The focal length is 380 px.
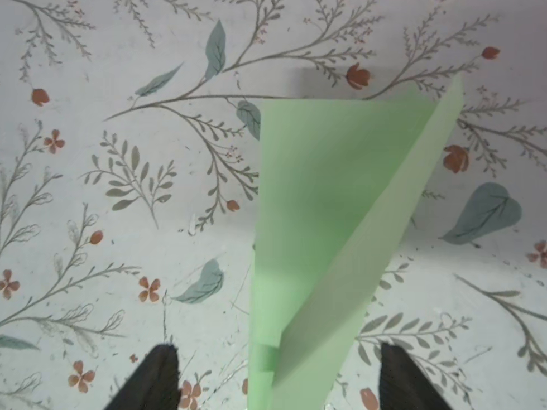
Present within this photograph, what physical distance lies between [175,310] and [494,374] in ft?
0.468

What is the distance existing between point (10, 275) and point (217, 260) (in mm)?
118

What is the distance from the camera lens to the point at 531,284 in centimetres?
15.9

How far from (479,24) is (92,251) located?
21.5 centimetres

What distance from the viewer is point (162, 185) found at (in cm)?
19.2

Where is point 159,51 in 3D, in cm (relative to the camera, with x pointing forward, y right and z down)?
(19.1, -6.0, -7.7)

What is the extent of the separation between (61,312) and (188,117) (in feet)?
0.379

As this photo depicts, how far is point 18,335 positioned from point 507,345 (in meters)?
0.235

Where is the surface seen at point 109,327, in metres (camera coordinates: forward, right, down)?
(0.198, -0.082, 0.056)

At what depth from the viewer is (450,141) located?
0.163m

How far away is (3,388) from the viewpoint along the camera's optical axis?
21.1cm

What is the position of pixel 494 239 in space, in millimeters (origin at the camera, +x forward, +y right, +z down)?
(161, 94, 13)

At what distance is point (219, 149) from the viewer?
185 millimetres

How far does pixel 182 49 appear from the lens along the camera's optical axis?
0.188 metres

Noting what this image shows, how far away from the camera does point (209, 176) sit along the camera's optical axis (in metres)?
0.186

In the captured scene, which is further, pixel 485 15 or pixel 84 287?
pixel 84 287

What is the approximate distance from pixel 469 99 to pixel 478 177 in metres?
0.032

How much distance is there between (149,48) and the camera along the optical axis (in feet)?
0.630

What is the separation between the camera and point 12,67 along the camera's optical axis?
21.0 centimetres

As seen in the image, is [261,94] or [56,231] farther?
[56,231]

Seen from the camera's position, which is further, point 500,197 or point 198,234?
point 198,234
